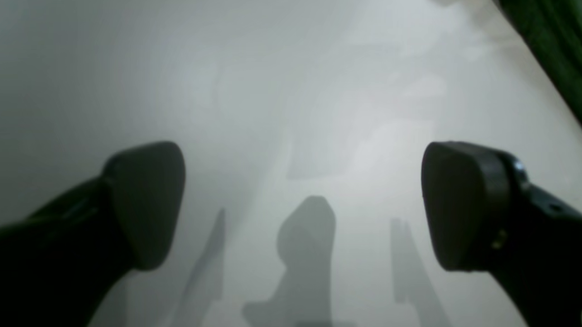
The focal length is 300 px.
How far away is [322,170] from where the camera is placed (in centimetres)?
18.1

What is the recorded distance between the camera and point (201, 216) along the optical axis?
174 mm

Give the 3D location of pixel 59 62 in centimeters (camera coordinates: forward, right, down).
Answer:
(18.6, -13.4, -5.9)

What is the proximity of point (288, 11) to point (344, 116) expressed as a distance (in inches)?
3.03

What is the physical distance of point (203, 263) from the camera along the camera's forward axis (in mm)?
169

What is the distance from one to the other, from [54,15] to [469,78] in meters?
0.26

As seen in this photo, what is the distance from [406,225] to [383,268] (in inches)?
1.15

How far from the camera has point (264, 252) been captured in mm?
172

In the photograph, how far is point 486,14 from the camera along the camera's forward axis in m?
0.20

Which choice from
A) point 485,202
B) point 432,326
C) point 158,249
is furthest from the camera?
point 432,326

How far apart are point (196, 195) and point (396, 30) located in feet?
0.54

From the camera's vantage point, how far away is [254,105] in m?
0.19

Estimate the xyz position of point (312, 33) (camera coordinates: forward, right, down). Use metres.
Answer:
(0.196, 0.014, -0.082)

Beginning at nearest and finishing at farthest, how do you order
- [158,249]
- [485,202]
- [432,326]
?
[485,202], [158,249], [432,326]

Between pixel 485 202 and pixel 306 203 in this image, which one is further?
pixel 306 203

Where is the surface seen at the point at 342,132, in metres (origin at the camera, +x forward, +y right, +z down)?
(0.185, 0.032, -0.019)

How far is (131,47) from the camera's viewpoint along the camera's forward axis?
0.622ft

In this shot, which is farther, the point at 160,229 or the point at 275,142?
the point at 275,142

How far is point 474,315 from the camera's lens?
169 mm

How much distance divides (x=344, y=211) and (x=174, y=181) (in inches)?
4.34

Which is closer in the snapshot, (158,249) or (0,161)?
(158,249)

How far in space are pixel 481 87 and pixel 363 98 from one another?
0.265 ft

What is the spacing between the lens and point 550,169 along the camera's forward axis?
7.37 inches
